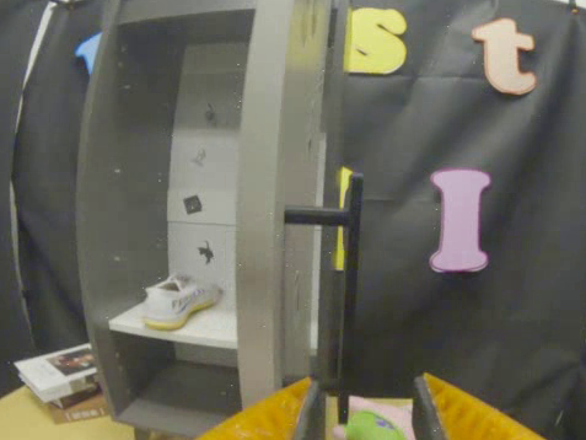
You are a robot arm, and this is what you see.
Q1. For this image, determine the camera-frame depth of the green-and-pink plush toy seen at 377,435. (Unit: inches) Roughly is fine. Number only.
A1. 24

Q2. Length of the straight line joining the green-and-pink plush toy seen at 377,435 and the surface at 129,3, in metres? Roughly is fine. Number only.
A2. 0.95

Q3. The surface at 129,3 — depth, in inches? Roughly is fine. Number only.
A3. 21

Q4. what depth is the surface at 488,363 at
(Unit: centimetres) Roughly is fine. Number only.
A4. 95

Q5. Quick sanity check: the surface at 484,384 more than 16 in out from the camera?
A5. Yes

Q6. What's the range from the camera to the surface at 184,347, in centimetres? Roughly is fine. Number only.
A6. 87

